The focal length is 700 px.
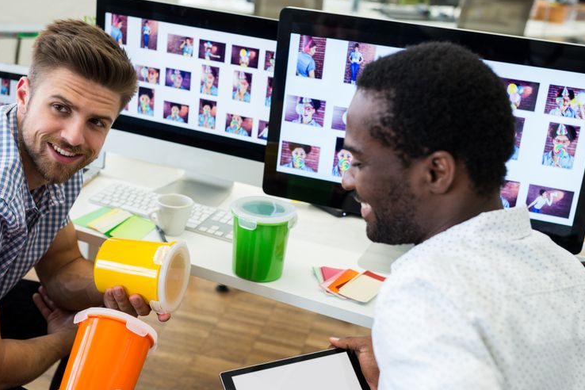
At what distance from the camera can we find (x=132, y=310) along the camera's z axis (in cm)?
128

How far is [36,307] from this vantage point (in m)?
1.62

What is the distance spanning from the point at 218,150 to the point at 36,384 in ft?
3.25

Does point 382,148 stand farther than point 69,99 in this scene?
No

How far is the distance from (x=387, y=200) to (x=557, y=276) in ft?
0.71

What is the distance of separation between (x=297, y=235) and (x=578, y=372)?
0.88m

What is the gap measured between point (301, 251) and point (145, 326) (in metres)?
0.54

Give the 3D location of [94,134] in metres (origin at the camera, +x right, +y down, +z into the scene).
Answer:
(-0.38, -0.12, 1.35)

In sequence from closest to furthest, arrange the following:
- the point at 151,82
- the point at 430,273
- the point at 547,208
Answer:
the point at 430,273
the point at 547,208
the point at 151,82

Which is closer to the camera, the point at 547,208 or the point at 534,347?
the point at 534,347

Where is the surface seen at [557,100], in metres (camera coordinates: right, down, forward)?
(0.51, -0.18, 1.37)

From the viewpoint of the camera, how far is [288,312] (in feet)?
8.89

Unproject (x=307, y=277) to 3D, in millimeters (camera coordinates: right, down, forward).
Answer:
(30, 170, 1463)

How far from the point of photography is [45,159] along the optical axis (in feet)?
4.21

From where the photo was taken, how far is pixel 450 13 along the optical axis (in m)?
5.60

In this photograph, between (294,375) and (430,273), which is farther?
(294,375)

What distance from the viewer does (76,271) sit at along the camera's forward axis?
1516 mm

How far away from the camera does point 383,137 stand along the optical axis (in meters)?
0.88

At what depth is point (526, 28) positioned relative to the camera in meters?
4.97

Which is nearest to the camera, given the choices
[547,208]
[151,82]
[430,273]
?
[430,273]

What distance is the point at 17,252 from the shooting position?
1.31 meters

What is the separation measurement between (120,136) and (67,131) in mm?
466

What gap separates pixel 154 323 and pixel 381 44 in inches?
58.2
